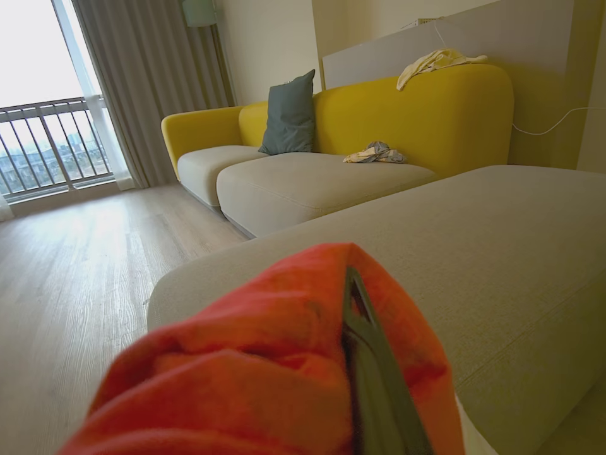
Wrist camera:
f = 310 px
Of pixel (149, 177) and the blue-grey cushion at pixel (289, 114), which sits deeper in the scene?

Pixel (149, 177)

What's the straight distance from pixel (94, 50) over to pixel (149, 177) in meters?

1.2 m

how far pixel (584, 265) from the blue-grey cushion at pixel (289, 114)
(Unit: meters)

1.5 m

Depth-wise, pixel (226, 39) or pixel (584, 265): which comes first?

Pixel (584, 265)

